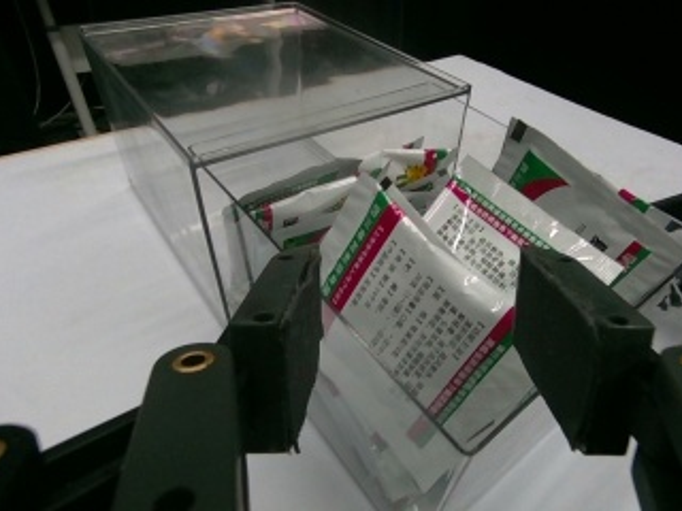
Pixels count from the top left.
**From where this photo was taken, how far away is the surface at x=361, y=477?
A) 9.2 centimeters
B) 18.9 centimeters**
B) 18.9 centimeters

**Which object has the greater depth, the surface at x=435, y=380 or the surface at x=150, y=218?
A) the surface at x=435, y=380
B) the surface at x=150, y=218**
B) the surface at x=150, y=218

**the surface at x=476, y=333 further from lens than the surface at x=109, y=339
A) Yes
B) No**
B) No

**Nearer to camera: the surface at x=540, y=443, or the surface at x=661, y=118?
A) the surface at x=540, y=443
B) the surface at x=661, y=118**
A) the surface at x=540, y=443

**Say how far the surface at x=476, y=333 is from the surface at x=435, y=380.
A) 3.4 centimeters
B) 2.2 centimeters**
B) 2.2 centimeters

